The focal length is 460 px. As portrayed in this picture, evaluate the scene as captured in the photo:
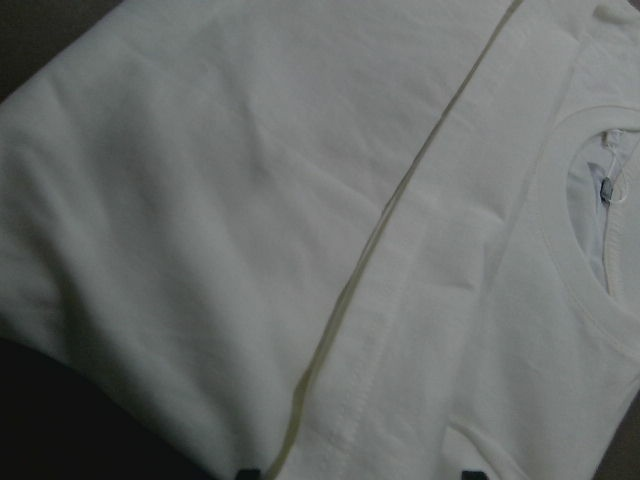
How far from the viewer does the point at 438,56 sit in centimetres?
30.3

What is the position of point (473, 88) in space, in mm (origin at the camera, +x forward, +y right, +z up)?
(299, 98, 97)

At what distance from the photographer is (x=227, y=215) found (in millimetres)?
213

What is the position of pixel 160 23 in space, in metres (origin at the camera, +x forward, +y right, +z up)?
(0.246, -0.086, 0.115)

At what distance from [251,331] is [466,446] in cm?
10.8

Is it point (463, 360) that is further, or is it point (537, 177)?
point (537, 177)

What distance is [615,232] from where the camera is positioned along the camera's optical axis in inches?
11.15

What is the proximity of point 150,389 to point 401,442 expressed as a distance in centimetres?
10.3

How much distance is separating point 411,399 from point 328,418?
0.126 feet

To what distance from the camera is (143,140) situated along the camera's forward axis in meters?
0.21

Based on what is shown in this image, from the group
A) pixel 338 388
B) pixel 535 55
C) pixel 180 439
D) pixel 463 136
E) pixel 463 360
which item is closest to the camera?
pixel 180 439

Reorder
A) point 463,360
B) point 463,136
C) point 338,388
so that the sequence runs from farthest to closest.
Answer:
1. point 463,136
2. point 463,360
3. point 338,388

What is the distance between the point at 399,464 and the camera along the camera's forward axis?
18.8 centimetres

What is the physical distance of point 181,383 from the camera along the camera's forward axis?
0.591 ft

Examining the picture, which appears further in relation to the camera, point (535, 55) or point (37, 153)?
point (535, 55)

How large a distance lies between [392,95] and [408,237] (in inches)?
3.70

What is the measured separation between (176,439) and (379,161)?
166mm

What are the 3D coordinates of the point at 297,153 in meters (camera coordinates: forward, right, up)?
(0.238, -0.012, 0.044)

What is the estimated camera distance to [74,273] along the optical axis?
0.610ft

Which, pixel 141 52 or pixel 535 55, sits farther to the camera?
pixel 535 55

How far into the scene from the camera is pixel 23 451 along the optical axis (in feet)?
0.53

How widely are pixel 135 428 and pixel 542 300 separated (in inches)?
8.05

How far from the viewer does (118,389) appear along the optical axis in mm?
178
